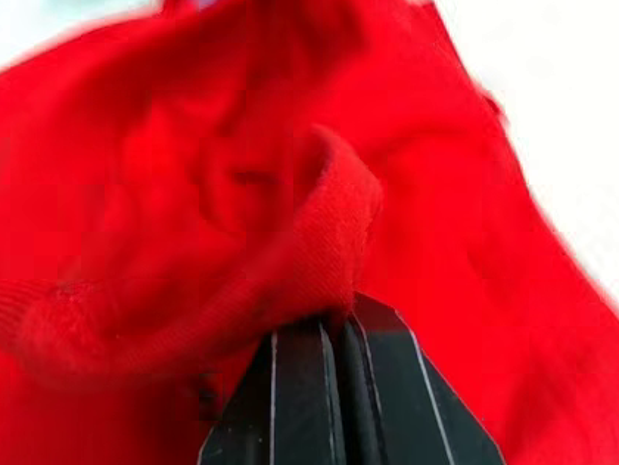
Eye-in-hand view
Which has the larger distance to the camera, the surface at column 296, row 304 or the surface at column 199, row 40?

the surface at column 199, row 40

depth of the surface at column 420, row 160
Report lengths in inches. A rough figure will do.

6 inches

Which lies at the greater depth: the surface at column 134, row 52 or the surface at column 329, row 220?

the surface at column 134, row 52

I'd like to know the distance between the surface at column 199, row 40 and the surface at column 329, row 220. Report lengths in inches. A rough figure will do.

5 inches

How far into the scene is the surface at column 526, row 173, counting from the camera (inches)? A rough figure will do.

6 inches

